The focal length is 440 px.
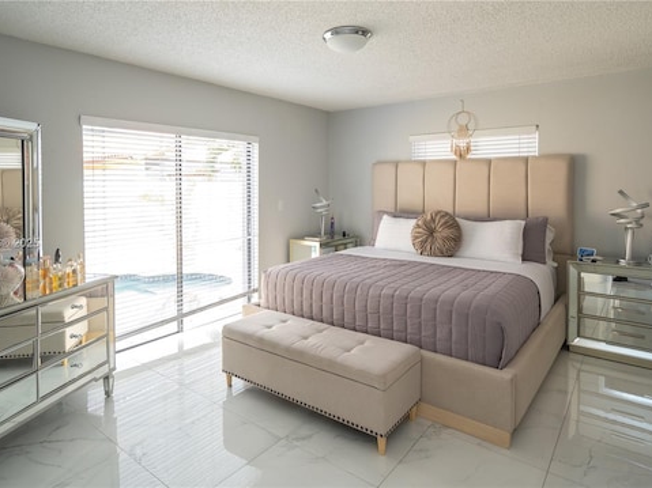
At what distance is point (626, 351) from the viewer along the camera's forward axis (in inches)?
138

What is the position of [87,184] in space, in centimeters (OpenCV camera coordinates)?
(-186, -47, 330)

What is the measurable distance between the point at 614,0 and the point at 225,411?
128 inches

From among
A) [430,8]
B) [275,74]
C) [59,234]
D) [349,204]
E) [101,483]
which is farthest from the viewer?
[349,204]

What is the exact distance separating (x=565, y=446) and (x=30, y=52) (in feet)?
13.4

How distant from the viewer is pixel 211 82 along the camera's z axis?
409cm

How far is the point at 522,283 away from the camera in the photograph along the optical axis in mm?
3139

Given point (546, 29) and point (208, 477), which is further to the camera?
point (546, 29)

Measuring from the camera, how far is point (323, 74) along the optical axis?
386 cm

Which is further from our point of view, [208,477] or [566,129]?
[566,129]

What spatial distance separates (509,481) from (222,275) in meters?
3.27

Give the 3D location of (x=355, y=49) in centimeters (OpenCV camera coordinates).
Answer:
(19, -127, 287)

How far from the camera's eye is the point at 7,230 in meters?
2.48

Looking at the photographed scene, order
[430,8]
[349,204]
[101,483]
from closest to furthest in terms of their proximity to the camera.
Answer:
[101,483] < [430,8] < [349,204]

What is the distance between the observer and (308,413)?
266cm

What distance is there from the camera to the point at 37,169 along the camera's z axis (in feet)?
8.60

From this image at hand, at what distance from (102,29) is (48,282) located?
5.32 ft

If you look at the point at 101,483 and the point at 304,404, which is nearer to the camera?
the point at 101,483

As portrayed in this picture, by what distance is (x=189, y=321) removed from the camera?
14.4 feet

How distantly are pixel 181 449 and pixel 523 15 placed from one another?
3.12 metres

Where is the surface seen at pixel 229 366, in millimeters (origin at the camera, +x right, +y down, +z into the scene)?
(-655, 825, 2908)

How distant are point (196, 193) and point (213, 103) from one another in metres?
0.89

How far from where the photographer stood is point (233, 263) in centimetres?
471
